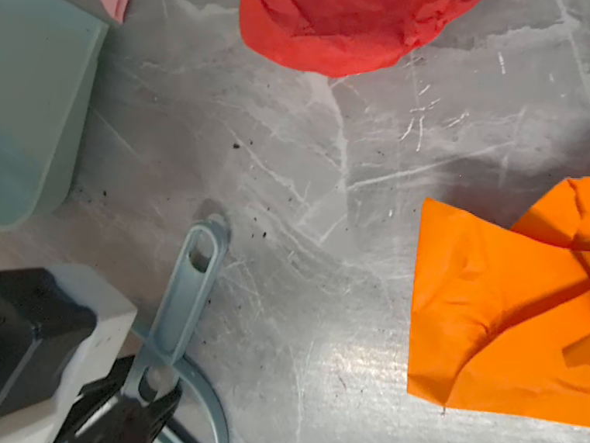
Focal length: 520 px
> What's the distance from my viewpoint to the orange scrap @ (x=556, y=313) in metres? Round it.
Roughly 0.17 m from the viewpoint.
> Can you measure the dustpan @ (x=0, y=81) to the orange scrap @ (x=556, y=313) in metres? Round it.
Approximately 0.31 m.
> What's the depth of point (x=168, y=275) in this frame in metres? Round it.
Estimated at 0.29 m.
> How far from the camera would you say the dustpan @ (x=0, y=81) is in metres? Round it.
Looks like 0.32 m.
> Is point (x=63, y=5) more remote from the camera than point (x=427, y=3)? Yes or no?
Yes
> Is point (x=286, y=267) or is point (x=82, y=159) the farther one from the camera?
The farther one is point (x=82, y=159).
